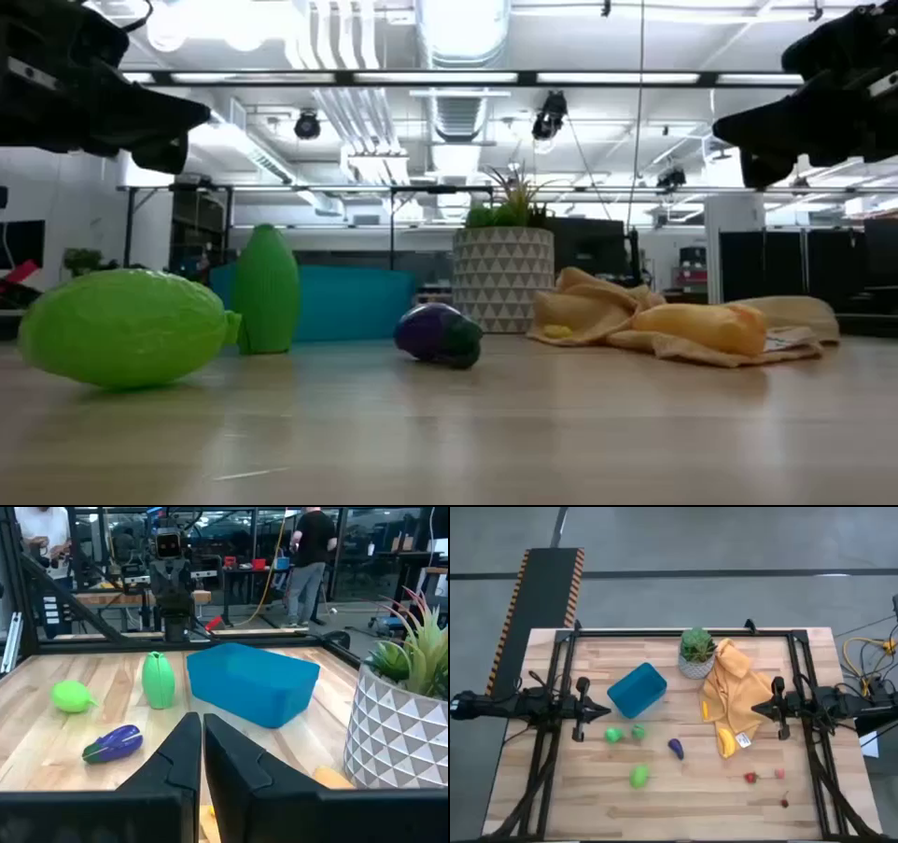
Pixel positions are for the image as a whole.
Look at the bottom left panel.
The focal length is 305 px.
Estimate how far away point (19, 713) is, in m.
0.483
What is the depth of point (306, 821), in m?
0.043
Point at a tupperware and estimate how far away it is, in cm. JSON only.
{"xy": [250, 681], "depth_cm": 42.7}
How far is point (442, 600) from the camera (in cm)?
330.6
